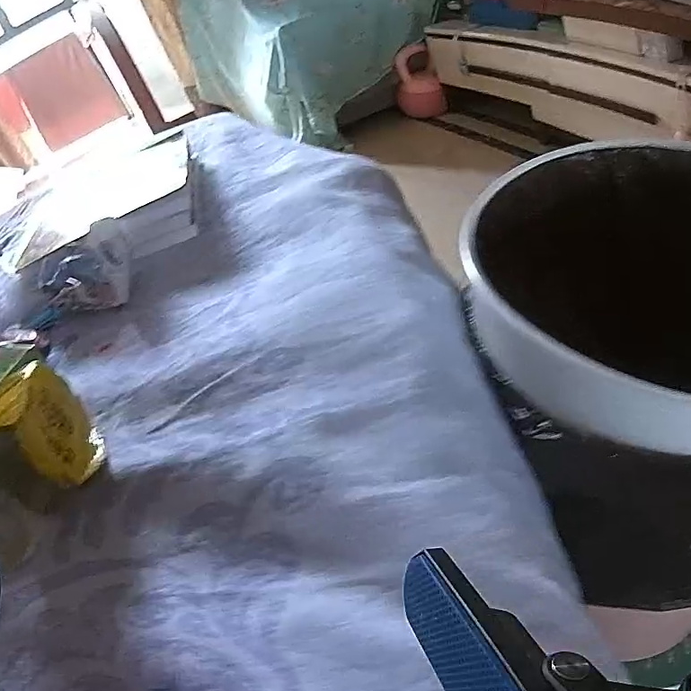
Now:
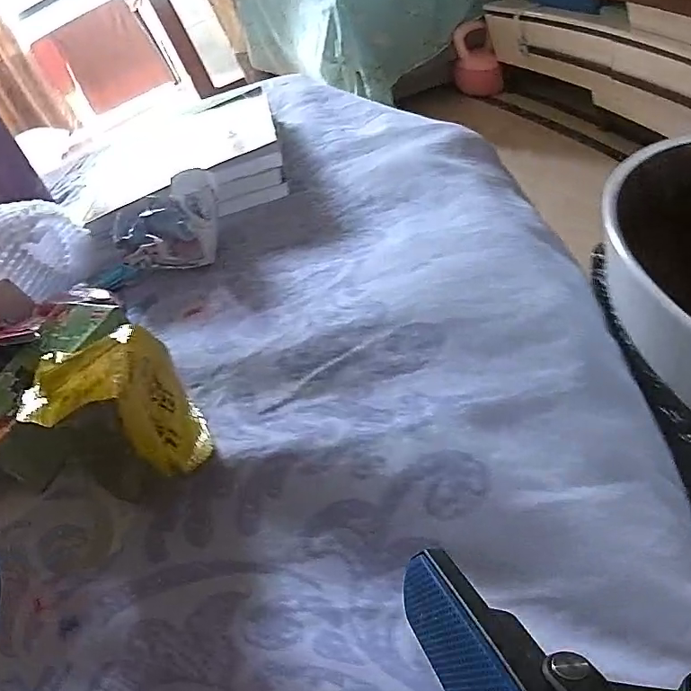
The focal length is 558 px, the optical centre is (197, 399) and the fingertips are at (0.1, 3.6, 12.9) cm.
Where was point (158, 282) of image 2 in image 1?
[79, 322]
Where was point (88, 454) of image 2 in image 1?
[8, 474]
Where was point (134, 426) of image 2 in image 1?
[31, 446]
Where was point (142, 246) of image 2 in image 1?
[62, 290]
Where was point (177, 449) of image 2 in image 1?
[72, 465]
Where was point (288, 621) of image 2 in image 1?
[160, 605]
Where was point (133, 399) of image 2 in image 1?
[30, 424]
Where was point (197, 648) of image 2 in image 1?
[88, 629]
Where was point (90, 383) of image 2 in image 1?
out of view
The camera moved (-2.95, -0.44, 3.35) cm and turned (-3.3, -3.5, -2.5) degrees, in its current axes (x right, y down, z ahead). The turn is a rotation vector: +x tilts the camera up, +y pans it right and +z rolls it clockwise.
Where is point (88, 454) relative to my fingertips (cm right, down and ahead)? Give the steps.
Same point in image 1: (8, 474)
Lens distortion: too large to triangulate
Depth ≈ 20.0 cm
Right of the camera = (x - centre x) * depth / focal length = (88 - 197) * 20.0 / 558 = -3.9 cm
Down from the camera = (y - centre y) * depth / focal length = (454 - 399) * 20.0 / 558 = 2.0 cm
Offset = (right, down, depth) - fingertips = (-3.9, 2.0, 20.0) - (0.1, 3.6, 12.9) = (-4.0, -1.6, 7.1) cm
Is that point where the fingertips would close? no
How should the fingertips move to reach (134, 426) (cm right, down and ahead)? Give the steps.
Same point in image 1: (31, 446)
Lens distortion: too large to triangulate
Depth ≈ 18.5 cm
Right of the camera = (x - centre x) * depth / focal length = (134 - 197) * 18.5 / 558 = -2.1 cm
Down from the camera = (y - centre y) * depth / focal length = (426 - 399) * 18.5 / 558 = 0.9 cm
Offset = (right, down, depth) - fingertips = (-2.1, 0.9, 18.5) - (0.1, 3.6, 12.9) = (-2.2, -2.7, 5.6) cm
Is that point where the fingertips would close? no
